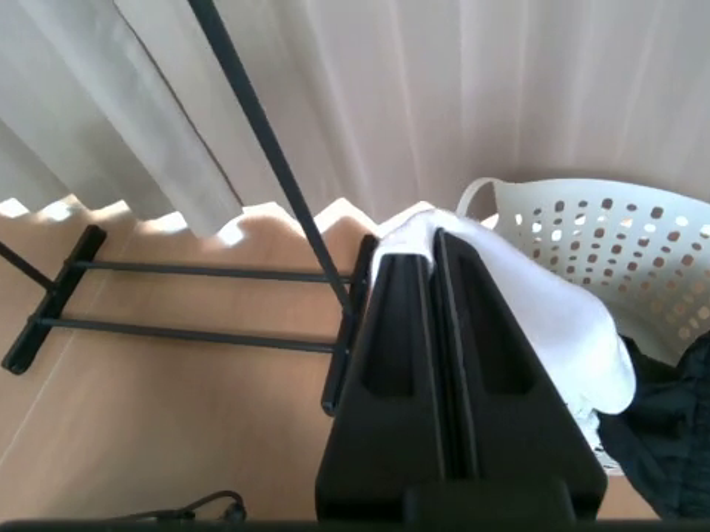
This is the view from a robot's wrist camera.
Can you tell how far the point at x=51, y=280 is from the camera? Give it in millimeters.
1289 millimeters.
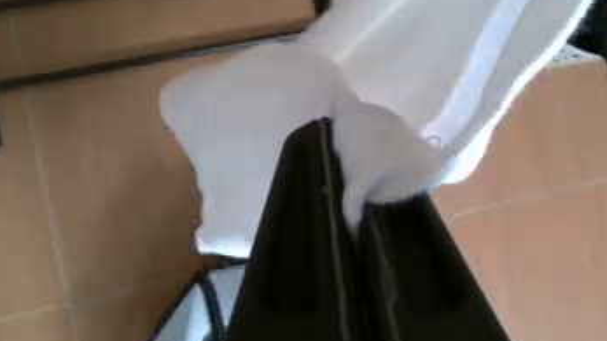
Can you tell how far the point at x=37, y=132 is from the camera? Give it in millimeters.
1171 millimeters.
